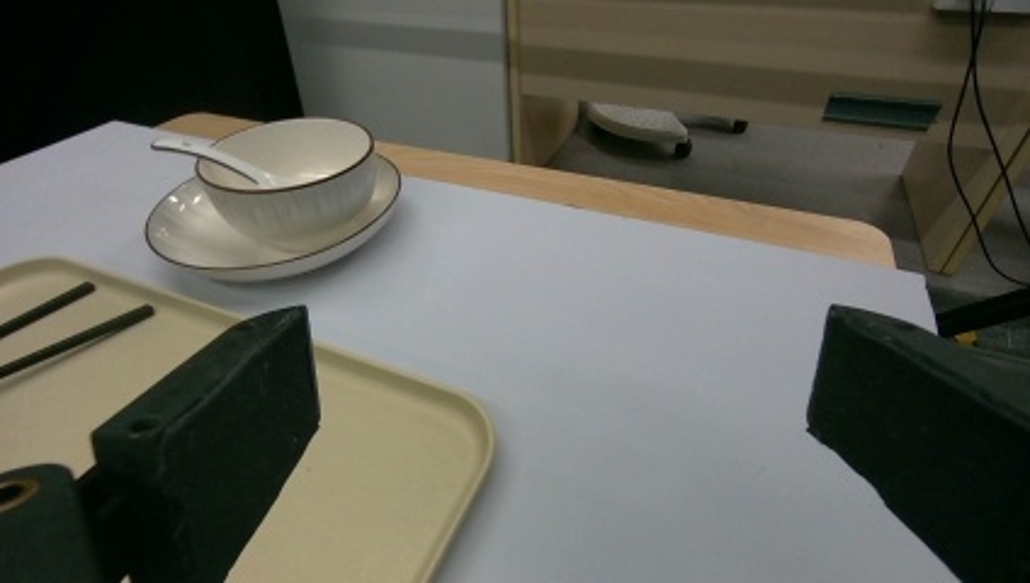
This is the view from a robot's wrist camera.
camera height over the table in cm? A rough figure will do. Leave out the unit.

22

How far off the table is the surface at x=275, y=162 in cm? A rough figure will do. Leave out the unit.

5

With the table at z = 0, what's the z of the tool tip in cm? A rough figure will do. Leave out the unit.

14

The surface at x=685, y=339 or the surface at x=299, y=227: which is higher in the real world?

surface at x=299, y=227

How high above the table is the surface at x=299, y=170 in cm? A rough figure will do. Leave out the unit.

4

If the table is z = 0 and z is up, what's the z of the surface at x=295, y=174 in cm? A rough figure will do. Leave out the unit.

4

